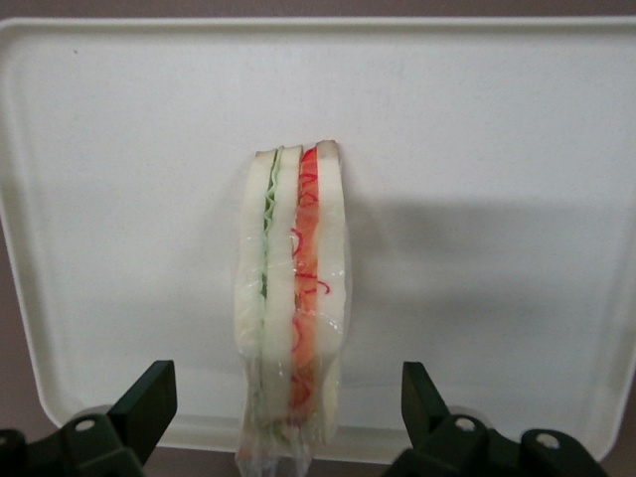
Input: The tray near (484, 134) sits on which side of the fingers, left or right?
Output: Right
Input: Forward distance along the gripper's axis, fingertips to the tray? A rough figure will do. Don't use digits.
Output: Sixty-two millimetres
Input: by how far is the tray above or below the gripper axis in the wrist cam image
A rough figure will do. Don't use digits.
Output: Up one hundred three millimetres
